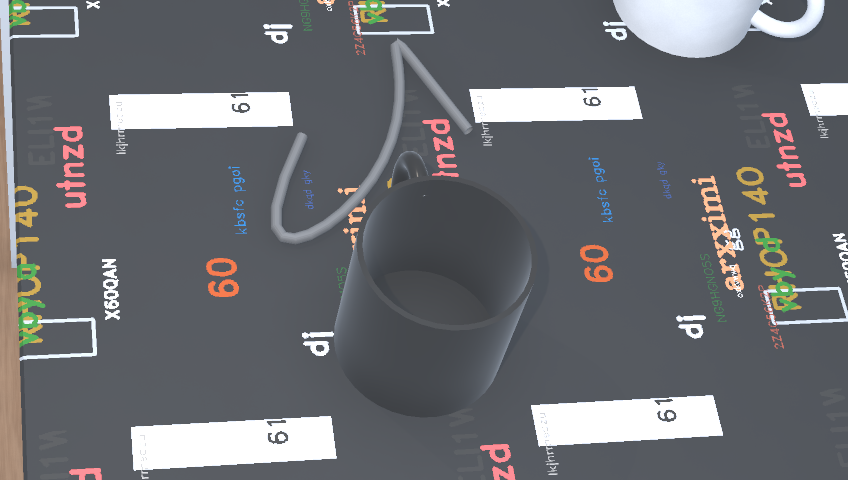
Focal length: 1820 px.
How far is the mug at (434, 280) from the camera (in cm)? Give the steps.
True span ≈ 12.9 cm
Opposite edges: (383, 407), (475, 182)
Apparent span = sqrt((475 - 383)^2 + (407 - 182)^2) = 243 px
Distance from the camera = focal length * true span / apparent span = 1820 * 12.9 / 243 = 96.6 cm
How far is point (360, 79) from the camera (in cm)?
107.5
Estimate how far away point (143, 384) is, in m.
0.943
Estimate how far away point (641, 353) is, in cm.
100.4
